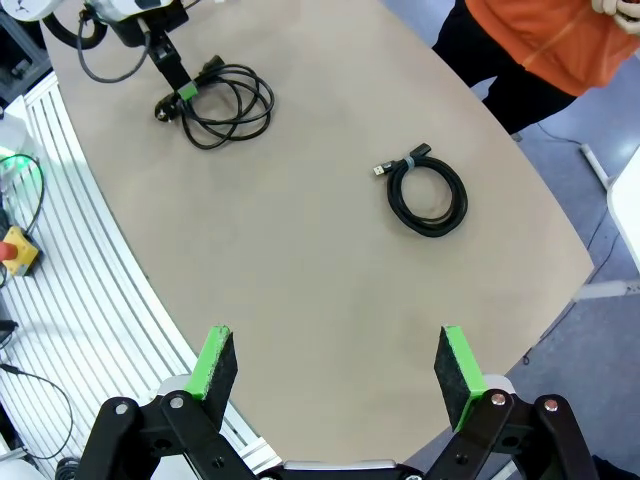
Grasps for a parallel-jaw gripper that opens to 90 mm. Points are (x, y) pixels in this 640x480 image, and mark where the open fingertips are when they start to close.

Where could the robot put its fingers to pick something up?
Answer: [[385, 215], [412, 199]]

